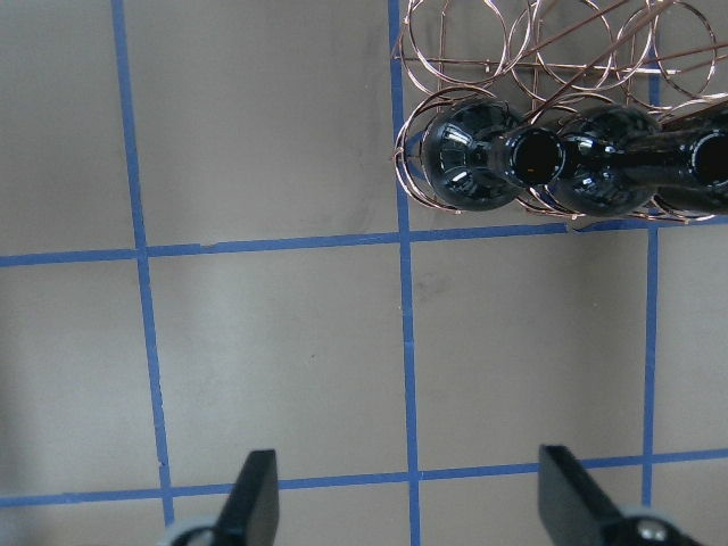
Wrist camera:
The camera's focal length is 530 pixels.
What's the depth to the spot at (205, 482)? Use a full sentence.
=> The spot at (205, 482) appears at a camera distance of 51.6 cm.
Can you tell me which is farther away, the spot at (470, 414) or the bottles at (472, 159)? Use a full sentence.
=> Seen from the camera, of the spot at (470, 414) and the bottles at (472, 159) the further one is the spot at (470, 414).
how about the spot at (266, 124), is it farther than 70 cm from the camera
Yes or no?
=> no
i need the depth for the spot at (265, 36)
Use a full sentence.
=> The distance from the camera to the spot at (265, 36) is 46.2 cm.
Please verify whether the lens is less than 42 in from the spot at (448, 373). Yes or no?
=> yes
